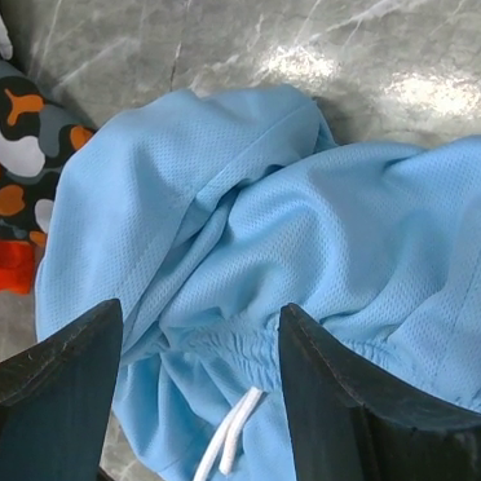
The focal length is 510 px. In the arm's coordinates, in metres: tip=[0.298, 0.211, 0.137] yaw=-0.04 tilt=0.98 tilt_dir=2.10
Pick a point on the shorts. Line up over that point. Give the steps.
Shorts: pixel (374, 239)
Going straight down, the gripper lands at: (311, 282)
Error right in the image ≈ 0.019 m
Error up in the image ≈ 0.017 m
Image right, in the arm's axes = (cos(yaw), sin(yaw)) = (cos(-0.04), sin(-0.04)) = (0.999, -0.040)
Image up, in the arm's axes = (-sin(yaw), cos(yaw)) = (0.040, 0.999)
Move = error right × image right + error up × image up = 0.019 × (0.999, -0.040) + 0.017 × (0.040, 0.999) = (0.020, 0.016) m
Goal = tip + move = (0.298, 0.211) + (0.020, 0.016) = (0.318, 0.227) m
Distance to move = √(0.020² + 0.016²) = 0.026 m
Lined up to begin with (within 0.02 m)? 0.026 ≥ 0.02, so no
